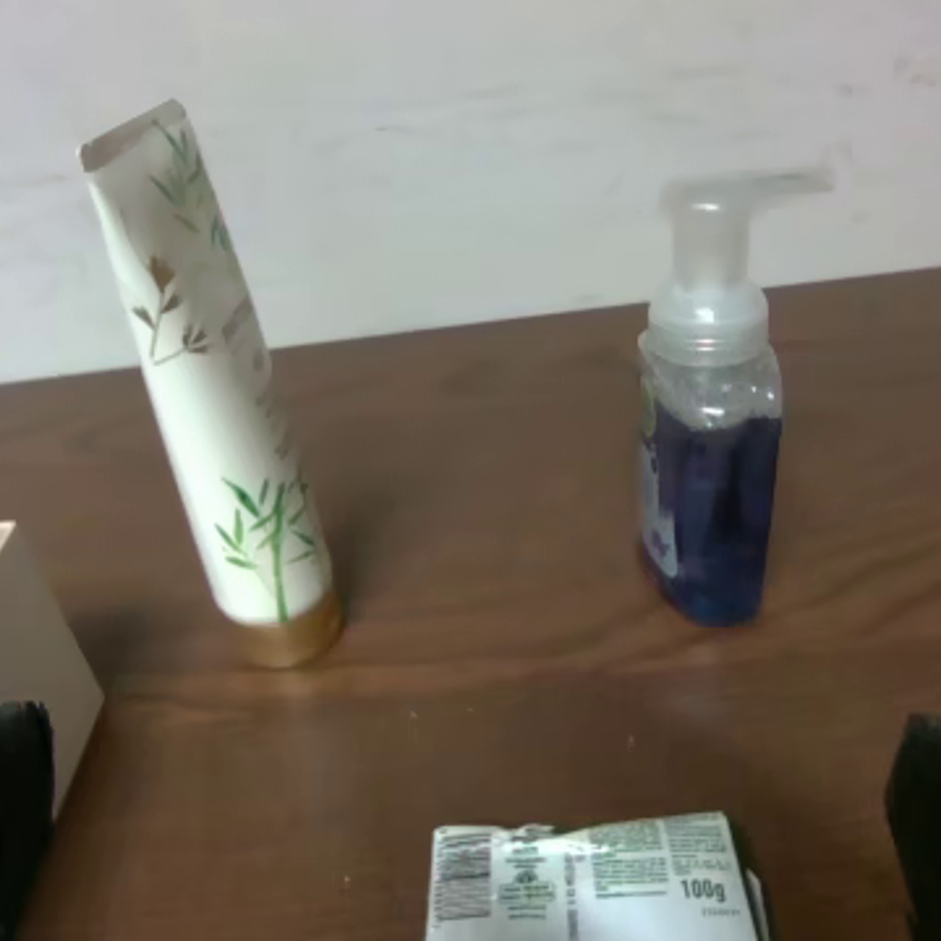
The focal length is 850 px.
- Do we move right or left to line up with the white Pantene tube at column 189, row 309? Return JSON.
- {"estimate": "left"}
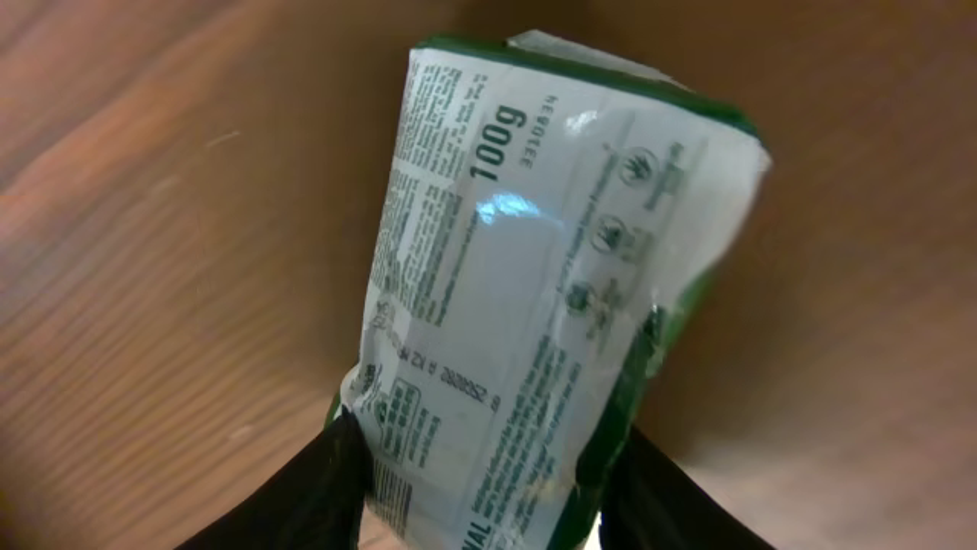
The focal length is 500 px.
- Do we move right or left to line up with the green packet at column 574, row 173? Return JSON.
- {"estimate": "right"}
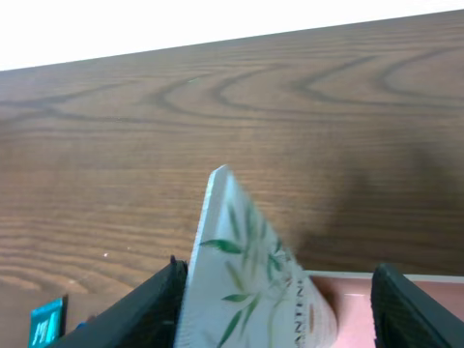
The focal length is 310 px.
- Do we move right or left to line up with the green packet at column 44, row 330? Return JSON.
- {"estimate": "left"}
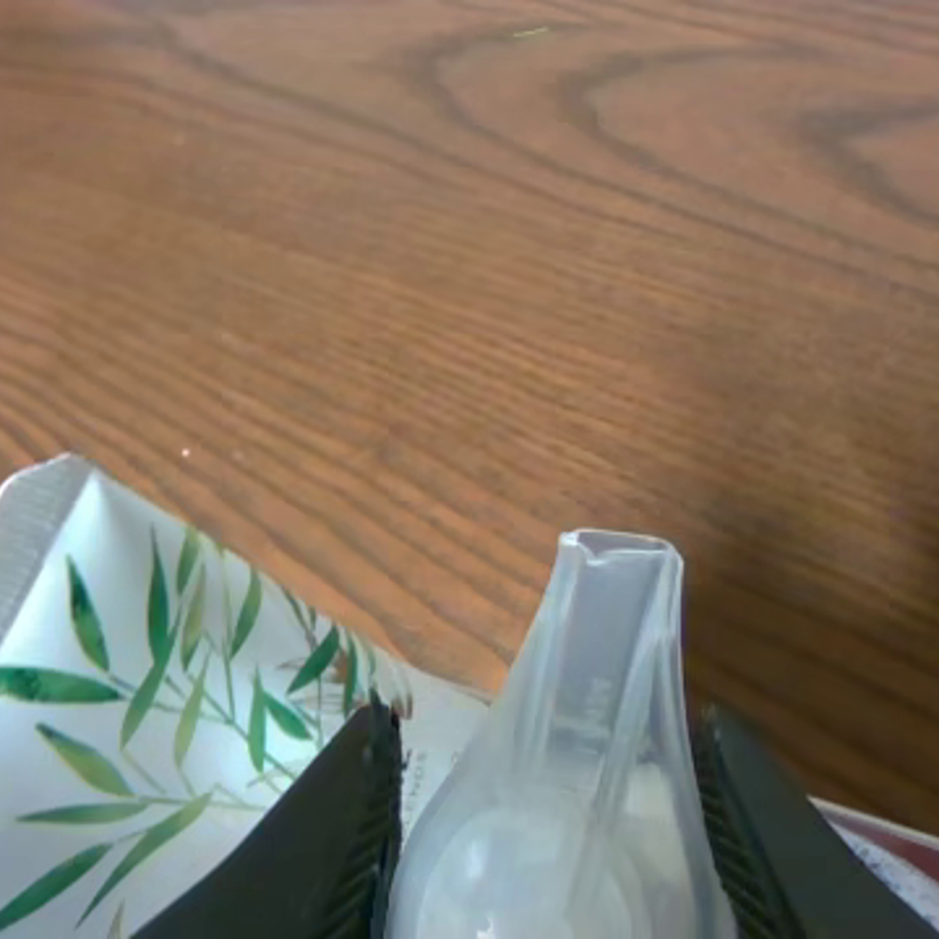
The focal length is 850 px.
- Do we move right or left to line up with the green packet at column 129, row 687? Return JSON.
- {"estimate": "left"}
